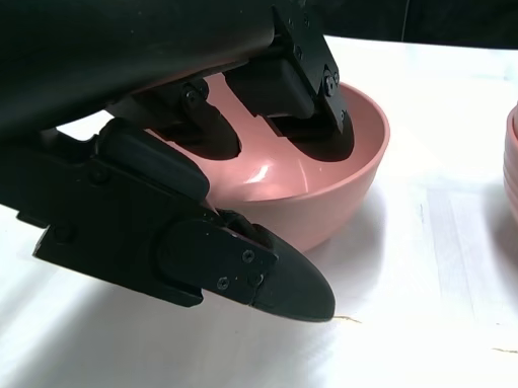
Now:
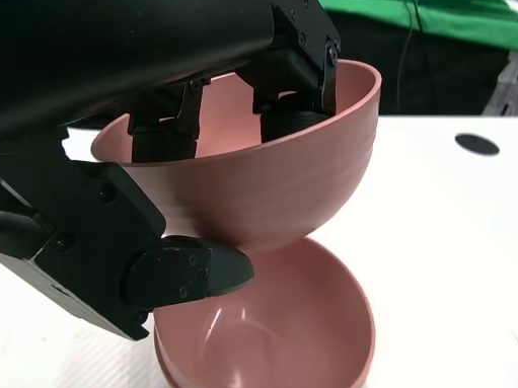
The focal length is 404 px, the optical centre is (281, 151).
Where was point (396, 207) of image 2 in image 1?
out of view
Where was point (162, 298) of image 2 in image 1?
on the gripper
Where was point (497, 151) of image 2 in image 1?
out of view
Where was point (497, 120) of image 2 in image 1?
out of view
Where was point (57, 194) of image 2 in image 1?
on the gripper
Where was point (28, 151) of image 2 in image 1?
on the gripper
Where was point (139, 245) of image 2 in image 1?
on the gripper
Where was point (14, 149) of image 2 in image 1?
on the gripper
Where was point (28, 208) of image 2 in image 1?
on the gripper
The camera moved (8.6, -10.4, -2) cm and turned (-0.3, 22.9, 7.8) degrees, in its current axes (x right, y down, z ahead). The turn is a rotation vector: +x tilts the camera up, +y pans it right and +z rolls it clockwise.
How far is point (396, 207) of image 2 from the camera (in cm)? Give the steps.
In image 1: out of view, so can't triangulate
Depth ~ 41.4 cm
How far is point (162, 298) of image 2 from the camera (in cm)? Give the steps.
In image 1: it moves with the camera, so can't triangulate
Depth ~ 9.9 cm
